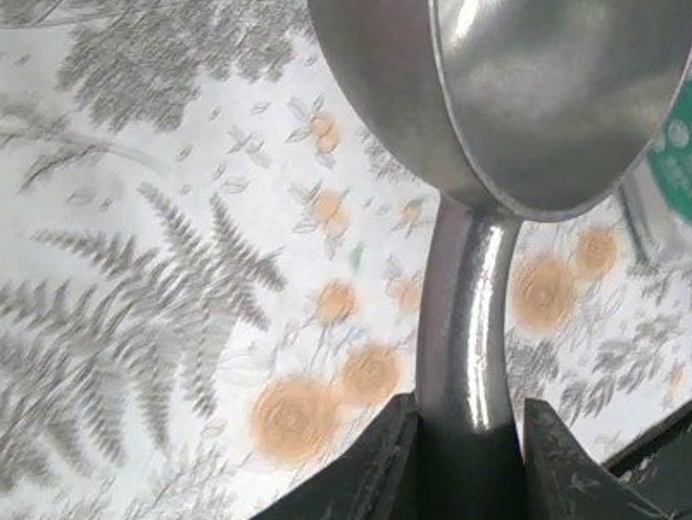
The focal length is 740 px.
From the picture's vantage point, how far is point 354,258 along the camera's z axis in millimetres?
355

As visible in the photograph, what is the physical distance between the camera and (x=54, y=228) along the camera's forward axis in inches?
12.40

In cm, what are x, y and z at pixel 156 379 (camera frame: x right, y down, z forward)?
(-7.8, 5.1, 32.7)

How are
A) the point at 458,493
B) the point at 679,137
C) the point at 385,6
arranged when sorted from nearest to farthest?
the point at 385,6
the point at 458,493
the point at 679,137

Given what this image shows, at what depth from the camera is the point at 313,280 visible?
13.72 inches

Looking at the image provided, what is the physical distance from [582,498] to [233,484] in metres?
0.273

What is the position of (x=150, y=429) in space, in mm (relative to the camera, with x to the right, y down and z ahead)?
(-80, 72, 327)

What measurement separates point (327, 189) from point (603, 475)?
268 mm

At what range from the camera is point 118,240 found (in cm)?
32.2

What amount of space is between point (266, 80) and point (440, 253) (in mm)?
237

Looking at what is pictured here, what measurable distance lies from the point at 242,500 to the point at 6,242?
142 mm

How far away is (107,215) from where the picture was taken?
1.053ft

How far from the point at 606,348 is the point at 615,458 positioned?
0.221 ft

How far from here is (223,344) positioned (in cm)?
33.6

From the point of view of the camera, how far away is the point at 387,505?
90mm

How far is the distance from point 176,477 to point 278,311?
0.083 metres

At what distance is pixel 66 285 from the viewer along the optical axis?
316 mm

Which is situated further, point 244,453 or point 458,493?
point 244,453

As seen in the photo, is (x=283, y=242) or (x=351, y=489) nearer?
(x=351, y=489)

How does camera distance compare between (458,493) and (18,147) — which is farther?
(18,147)

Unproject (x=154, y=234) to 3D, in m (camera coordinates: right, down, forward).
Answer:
(-0.077, -0.010, 0.327)

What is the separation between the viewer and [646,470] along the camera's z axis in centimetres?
41.4

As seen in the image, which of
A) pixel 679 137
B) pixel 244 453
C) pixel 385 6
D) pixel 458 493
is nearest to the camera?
pixel 385 6
